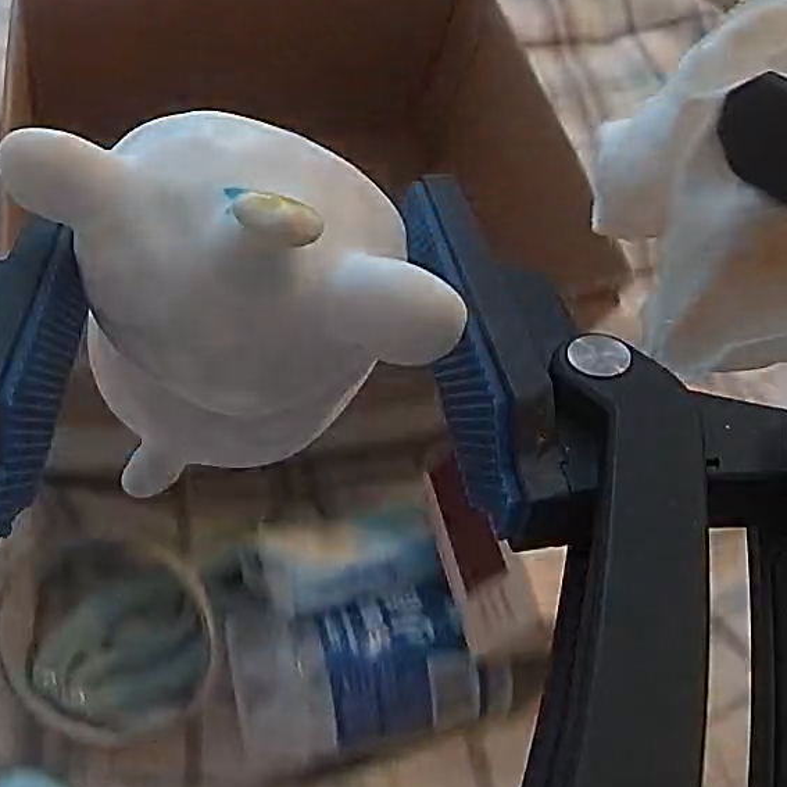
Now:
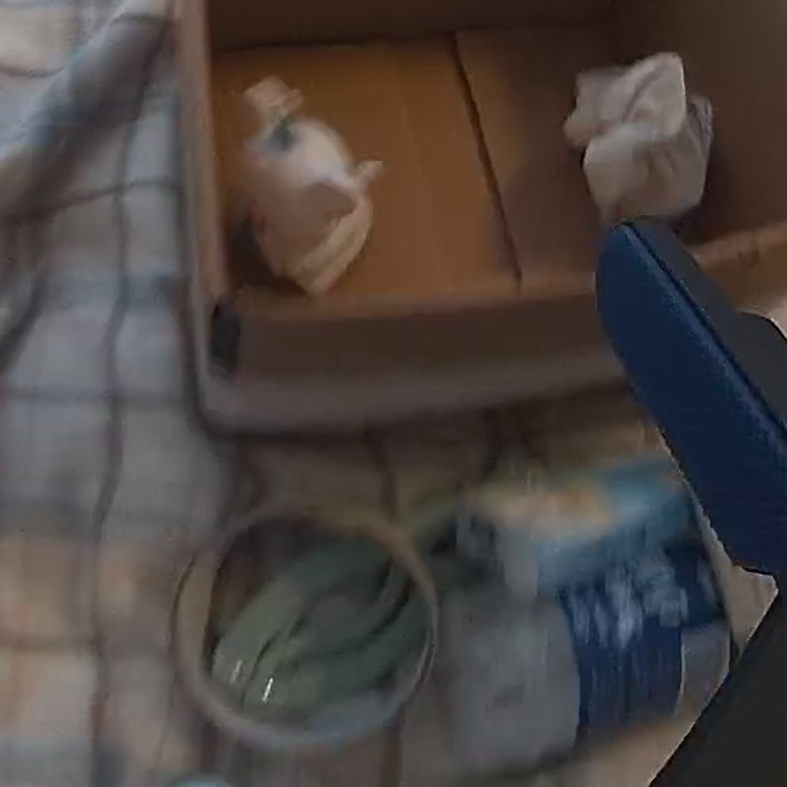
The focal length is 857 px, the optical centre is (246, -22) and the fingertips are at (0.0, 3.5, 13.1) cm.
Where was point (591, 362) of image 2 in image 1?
[368, 424]
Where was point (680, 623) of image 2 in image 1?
[427, 645]
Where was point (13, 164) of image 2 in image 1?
out of view
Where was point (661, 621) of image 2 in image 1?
[408, 641]
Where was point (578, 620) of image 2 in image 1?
[331, 637]
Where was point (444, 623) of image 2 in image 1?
[223, 641]
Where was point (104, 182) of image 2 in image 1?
out of view
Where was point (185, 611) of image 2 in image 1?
[5, 626]
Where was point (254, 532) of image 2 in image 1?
[67, 561]
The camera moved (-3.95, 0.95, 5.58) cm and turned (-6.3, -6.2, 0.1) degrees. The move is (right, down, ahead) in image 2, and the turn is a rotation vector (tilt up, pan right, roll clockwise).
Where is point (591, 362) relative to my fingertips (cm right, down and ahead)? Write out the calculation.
Same point in image 1: (368, 424)
Lens distortion: too large to triangulate
Depth by eye ≈ 23.0 cm
Right of the camera ≈ 10.7 cm
Down from the camera ≈ 11.9 cm
Offset = (right, down, depth) - fingertips = (10.7, 11.9, 23.0) - (0.0, 3.5, 13.1) = (10.7, 8.4, 9.9) cm
Would closing now pinch that exact spot? no
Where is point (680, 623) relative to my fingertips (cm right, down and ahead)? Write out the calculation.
Same point in image 1: (427, 645)
Lens distortion: too large to triangulate
Depth by eye ≈ 16.2 cm
Right of the camera ≈ 12.0 cm
Down from the camera ≈ 17.8 cm
Offset = (right, down, depth) - fingertips = (12.0, 17.8, 16.2) - (0.0, 3.5, 13.1) = (12.0, 14.3, 3.1) cm
Would closing now pinch that exact spot? no
